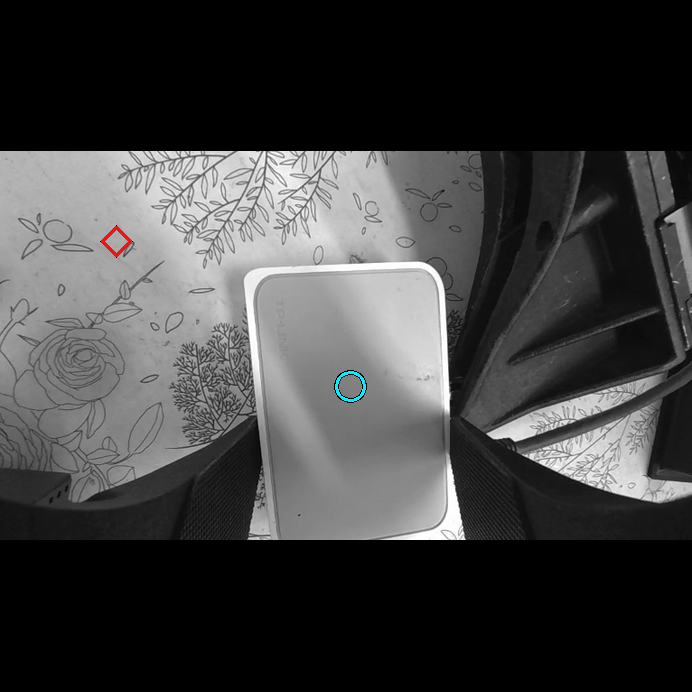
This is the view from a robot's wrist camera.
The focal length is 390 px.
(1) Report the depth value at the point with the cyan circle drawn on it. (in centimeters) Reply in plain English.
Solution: It's 13.6 cm away.
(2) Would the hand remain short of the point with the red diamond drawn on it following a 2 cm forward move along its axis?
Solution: Yes.
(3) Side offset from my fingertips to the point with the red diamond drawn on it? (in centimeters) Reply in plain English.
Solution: For the point with the red diamond drawn on it: 8.3 cm to the left.
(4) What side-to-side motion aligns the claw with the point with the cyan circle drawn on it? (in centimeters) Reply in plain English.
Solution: 0.3 cm to the left.
